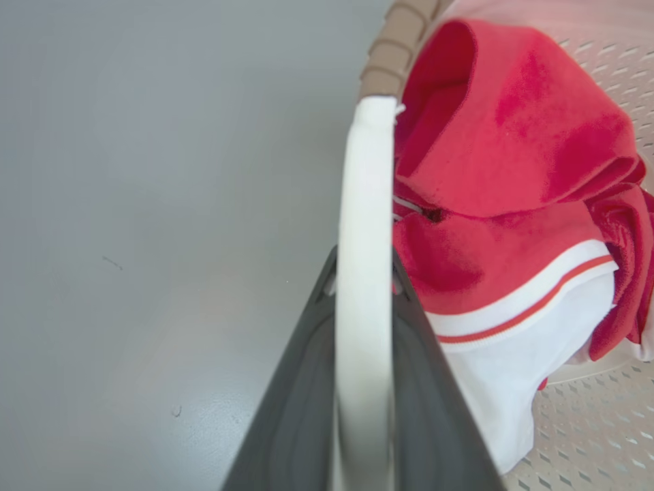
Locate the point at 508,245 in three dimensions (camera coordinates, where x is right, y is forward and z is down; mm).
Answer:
(64, 113, 0)

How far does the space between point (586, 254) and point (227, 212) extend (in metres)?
0.187

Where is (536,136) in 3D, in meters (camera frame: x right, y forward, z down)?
(0.071, 0.105, -0.037)

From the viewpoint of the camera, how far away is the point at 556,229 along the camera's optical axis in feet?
0.393

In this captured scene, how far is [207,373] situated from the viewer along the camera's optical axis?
0.702 feet

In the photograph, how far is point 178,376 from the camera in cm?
21.2

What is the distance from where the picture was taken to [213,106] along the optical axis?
0.206 m

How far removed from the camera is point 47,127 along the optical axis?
0.193 m

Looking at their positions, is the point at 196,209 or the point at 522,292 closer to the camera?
the point at 522,292

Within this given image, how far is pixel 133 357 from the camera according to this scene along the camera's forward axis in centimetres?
20.7

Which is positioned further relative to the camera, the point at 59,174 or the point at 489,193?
the point at 59,174

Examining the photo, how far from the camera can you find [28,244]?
0.195 meters

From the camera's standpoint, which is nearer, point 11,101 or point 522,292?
point 522,292

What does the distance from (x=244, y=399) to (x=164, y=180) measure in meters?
0.146

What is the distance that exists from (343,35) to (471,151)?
0.536 ft

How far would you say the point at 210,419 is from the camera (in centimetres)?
21.8

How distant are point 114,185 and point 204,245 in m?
0.061

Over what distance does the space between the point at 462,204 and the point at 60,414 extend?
25.8 cm

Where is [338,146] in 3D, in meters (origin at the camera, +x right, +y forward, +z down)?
(0.008, 0.219, -0.066)

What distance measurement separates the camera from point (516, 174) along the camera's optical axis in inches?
4.21

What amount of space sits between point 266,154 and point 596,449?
27.3 cm
